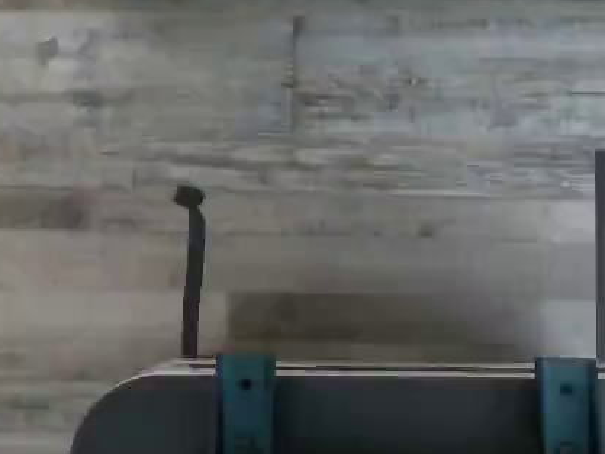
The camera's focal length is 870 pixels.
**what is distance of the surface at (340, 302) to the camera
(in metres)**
The surface at (340, 302) sits about 0.986m away.

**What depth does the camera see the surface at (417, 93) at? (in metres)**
Around 0.986m.

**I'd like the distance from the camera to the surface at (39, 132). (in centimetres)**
I'd say 101.7cm.

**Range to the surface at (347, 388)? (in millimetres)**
Somewhere near 602mm.

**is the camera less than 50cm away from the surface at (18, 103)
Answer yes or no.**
no

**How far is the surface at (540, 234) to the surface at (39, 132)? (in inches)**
Somewhere around 22.8in.

